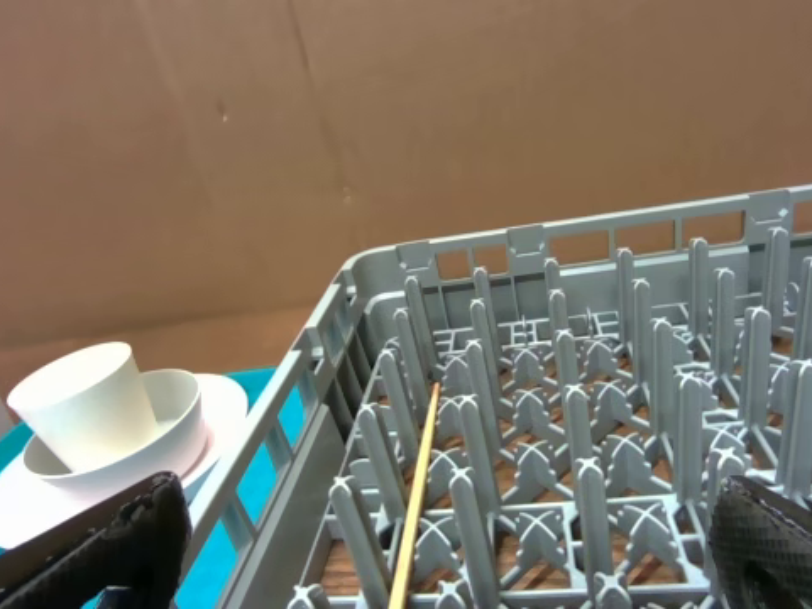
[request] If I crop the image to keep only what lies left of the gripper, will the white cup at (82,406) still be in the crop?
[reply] yes
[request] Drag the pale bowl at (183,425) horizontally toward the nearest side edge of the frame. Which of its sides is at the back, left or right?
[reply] right
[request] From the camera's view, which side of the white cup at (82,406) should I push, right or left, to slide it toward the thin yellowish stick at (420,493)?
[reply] left
